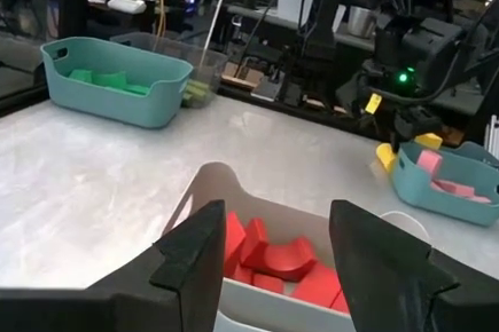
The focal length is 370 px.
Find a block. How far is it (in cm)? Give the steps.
Position in the image: (318, 289)
Opposite edges: (304, 277), (335, 298)
Size in the image = √((335 - 304)² + (298 - 277)²) = 37 px
True size ≈ 3.0 cm
Depth = focal length × true size / size in the image = 370 × 3.0 / 37 = 30.0 cm
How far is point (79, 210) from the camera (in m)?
0.363
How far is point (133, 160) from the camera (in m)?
0.471
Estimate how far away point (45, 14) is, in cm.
325.3
